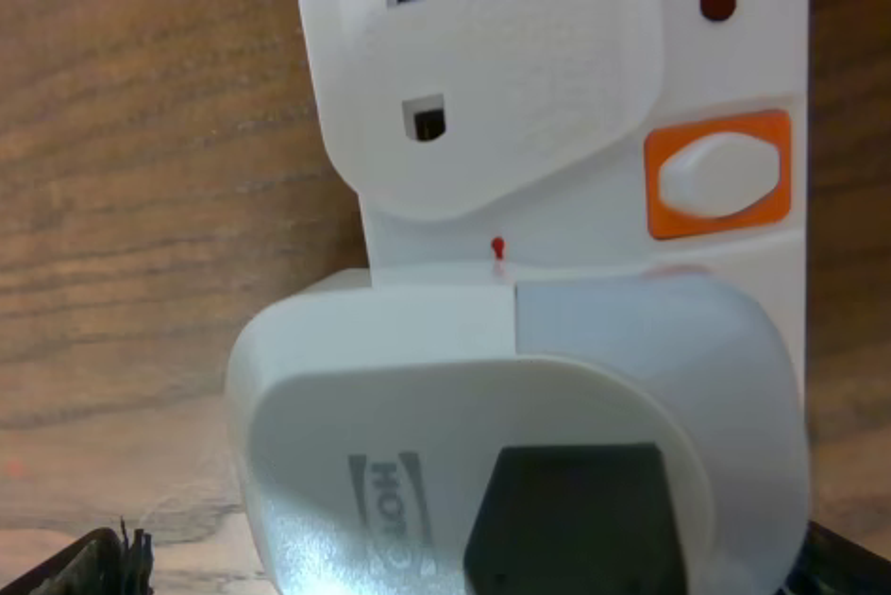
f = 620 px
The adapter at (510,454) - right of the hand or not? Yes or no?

Yes.

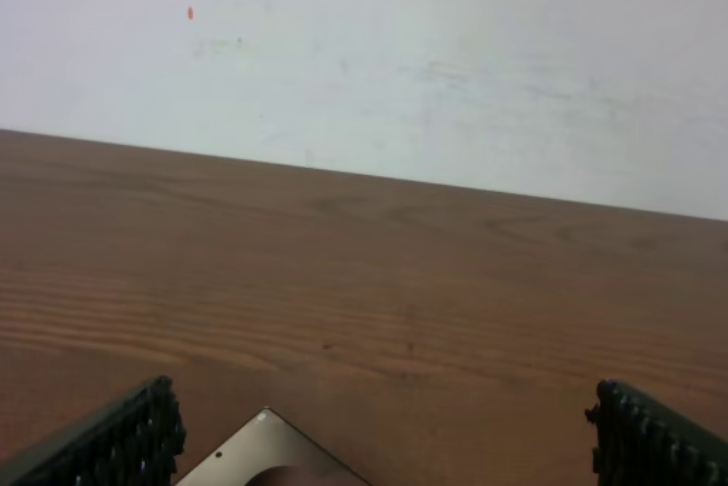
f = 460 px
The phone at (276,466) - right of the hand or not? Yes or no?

No.

